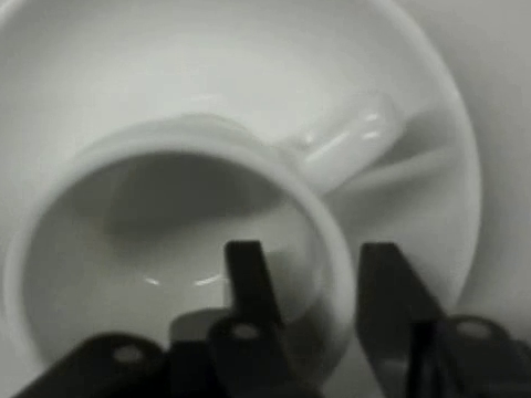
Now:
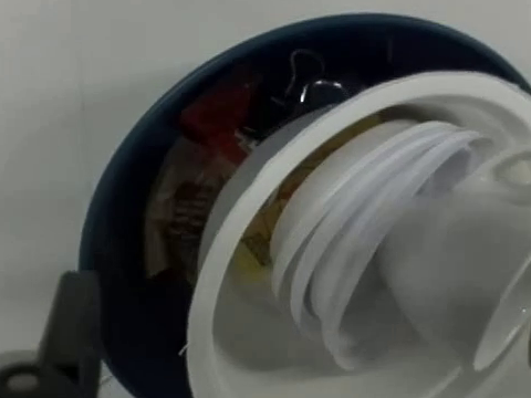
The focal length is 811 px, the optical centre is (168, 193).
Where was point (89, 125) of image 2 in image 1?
out of view
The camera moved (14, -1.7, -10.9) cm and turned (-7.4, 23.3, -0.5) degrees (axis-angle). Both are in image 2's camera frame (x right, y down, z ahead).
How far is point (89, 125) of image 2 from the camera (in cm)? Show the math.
In image 1: out of view, so can't triangulate
Depth by eye ≈ 31.2 cm
